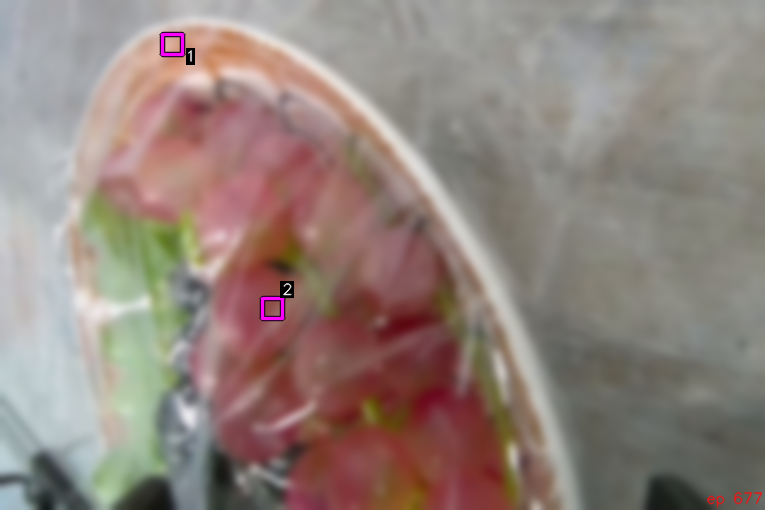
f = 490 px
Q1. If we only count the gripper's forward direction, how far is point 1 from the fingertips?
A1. 6.9 centimetres

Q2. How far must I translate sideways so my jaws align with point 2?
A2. 3.3 centimetres to the left

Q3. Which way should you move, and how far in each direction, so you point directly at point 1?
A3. 6.4 centimetres to the left, 6.9 centimetres up

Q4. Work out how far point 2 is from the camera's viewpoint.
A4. 10.6 centimetres

